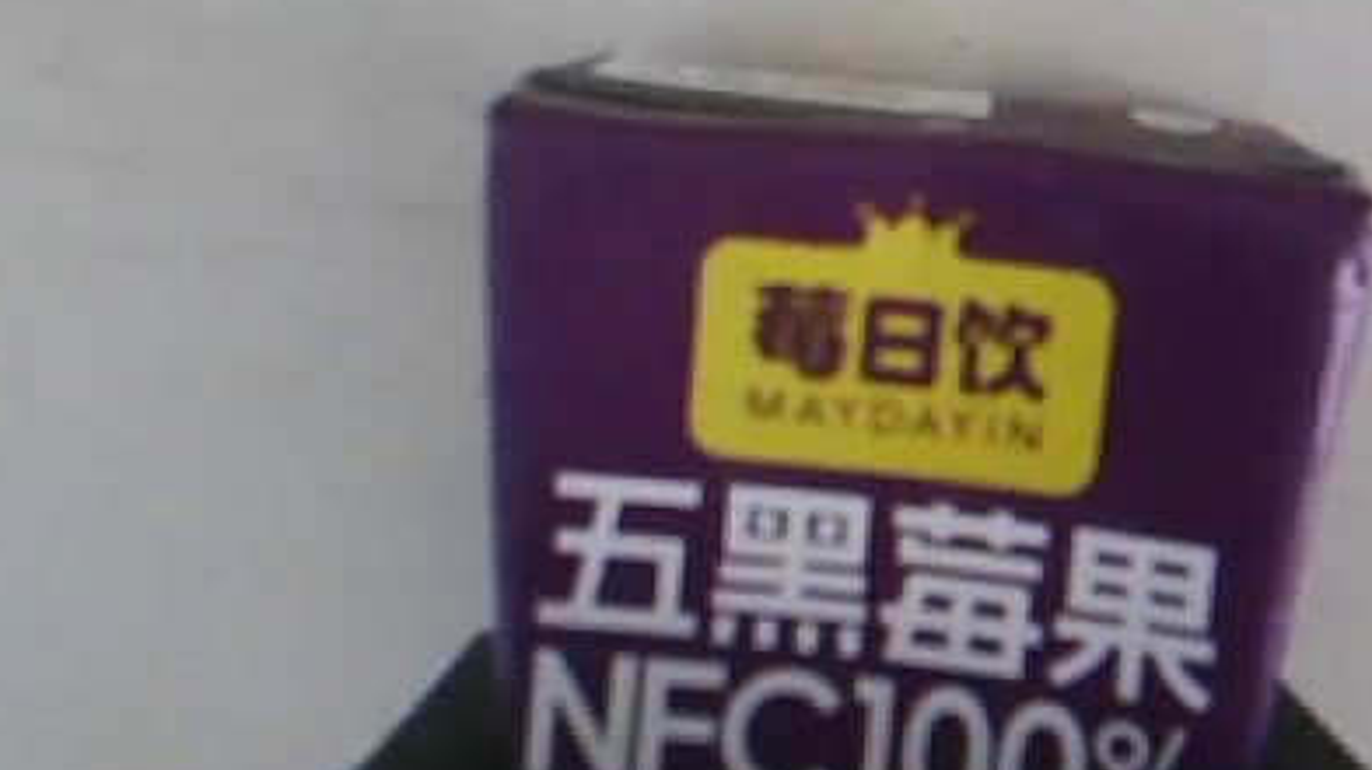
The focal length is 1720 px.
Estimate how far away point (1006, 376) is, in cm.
9.1
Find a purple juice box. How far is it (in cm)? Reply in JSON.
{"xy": [918, 404], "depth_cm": 9.1}
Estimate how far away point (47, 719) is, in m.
0.142
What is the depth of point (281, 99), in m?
0.126
